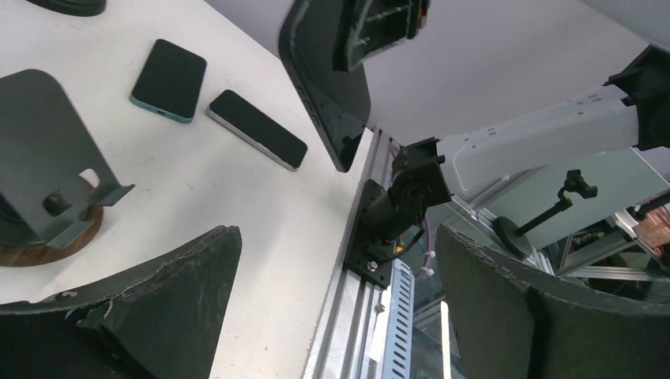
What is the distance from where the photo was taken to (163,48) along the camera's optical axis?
1.523 feet

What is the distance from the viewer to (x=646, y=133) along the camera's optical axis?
0.329 metres

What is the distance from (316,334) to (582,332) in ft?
1.058

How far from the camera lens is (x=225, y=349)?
0.286 metres

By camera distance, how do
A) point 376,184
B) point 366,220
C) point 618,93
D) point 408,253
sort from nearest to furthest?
1. point 618,93
2. point 366,220
3. point 408,253
4. point 376,184

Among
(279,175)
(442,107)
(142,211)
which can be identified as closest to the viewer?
(142,211)

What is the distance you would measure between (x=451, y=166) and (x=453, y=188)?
0.030 m

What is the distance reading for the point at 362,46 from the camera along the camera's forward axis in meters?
0.230

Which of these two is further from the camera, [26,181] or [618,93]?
[618,93]

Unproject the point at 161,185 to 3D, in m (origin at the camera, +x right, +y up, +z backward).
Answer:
(-0.180, 0.007, -0.345)

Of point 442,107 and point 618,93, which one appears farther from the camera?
point 442,107

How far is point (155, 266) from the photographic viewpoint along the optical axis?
3.87 inches

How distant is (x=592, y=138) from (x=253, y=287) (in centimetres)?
37.7

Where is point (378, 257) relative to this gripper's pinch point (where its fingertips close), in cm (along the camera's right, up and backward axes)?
(5.4, -6.8, -31.4)

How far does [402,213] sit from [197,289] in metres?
0.361

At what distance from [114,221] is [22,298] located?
8.4cm

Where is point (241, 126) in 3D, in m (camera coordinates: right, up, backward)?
(-0.132, 0.089, -0.461)

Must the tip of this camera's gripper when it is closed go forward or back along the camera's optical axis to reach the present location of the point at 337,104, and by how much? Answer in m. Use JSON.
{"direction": "forward", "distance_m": 0.089}

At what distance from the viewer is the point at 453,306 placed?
0.126 metres

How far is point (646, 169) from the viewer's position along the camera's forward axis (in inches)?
27.62

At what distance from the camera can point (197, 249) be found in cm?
11.3

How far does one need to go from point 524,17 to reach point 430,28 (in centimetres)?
15.7

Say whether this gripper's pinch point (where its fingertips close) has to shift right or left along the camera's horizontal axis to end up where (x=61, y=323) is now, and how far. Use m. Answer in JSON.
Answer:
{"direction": "left", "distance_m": 0.044}

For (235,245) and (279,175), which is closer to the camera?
(235,245)

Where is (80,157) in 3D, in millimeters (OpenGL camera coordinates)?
(-183, 25, -239)

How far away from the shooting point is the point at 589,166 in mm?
721

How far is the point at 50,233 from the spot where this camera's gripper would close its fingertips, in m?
0.201
